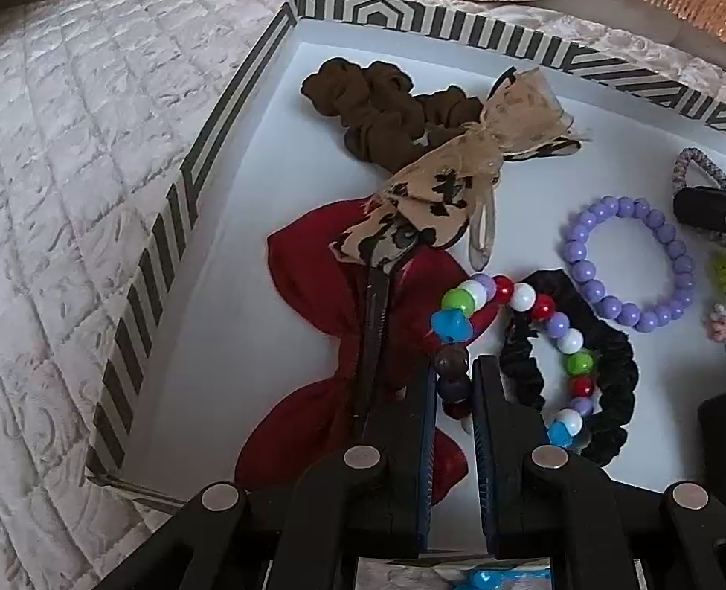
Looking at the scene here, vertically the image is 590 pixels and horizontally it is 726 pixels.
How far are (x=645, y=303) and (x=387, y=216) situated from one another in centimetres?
11.8

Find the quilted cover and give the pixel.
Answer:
[10,221]

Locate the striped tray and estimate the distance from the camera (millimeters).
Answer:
[189,191], 147 millimeters

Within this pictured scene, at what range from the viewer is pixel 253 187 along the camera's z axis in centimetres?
18.1

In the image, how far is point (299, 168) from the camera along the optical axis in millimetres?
186

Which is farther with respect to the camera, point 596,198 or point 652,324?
point 596,198

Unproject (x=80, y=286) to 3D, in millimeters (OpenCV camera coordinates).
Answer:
(-117, -1, 162)

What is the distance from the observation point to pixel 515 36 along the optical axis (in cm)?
19.5

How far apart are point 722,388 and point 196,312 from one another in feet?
0.712

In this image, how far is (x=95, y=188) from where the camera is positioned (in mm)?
182

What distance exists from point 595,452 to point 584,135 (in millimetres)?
150

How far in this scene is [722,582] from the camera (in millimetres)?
39

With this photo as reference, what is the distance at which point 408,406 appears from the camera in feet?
0.326

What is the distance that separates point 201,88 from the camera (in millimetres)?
209

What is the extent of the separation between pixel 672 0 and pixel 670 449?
12.36 inches

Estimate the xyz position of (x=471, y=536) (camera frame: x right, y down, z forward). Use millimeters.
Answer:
(31, 77, 129)

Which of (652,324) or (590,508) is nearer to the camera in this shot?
(590,508)

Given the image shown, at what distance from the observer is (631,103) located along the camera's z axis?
20.8cm

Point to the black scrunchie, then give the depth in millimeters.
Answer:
[613, 370], 145 millimeters

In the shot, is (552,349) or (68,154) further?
(68,154)

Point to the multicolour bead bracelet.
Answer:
(516, 295)
